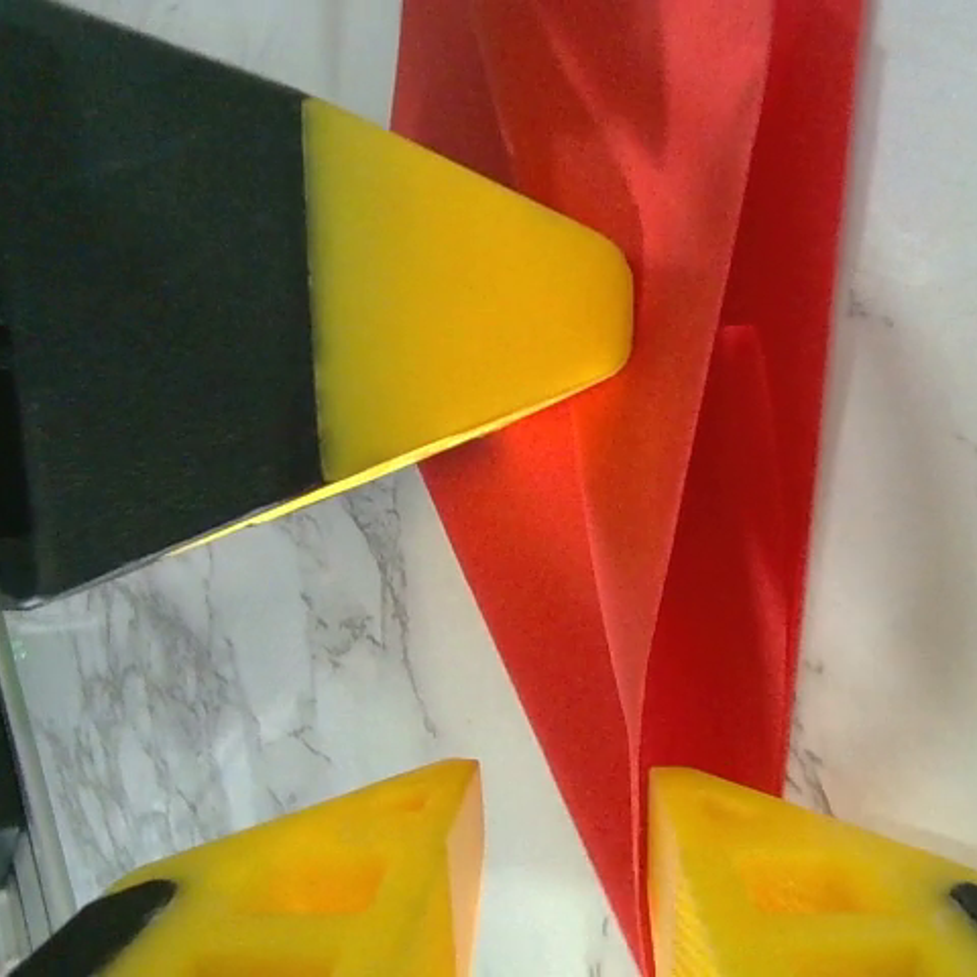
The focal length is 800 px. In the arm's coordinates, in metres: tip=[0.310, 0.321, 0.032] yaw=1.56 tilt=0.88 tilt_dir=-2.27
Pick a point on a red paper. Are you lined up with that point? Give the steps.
Red paper: pixel (627, 528)
Going straight down, the gripper lands at: (651, 777)
Offset right in the image ~ -0.002 m
Offset up in the image ~ 0.032 m
Image right, in the arm's axes = (cos(yaw), sin(yaw)) = (cos(1.56), sin(1.56)) = (0.011, 1.000)
Image up, in the arm's axes = (-sin(yaw), cos(yaw)) = (-1.000, 0.011)
Move = offset right * image right + offset up * image up = -0.002 * (0.011, 1.000) + 0.032 * (-1.000, 0.011) = (-0.032, -0.002) m
Goal = tip + move = (0.310, 0.321) + (-0.032, -0.002) = (0.278, 0.319) m
Distance to move = sqrt((-0.032)**2 + (-0.002)**2) = 0.032 m
Lined up (within 0.02 m)? 0.032 >= 0.02, so no
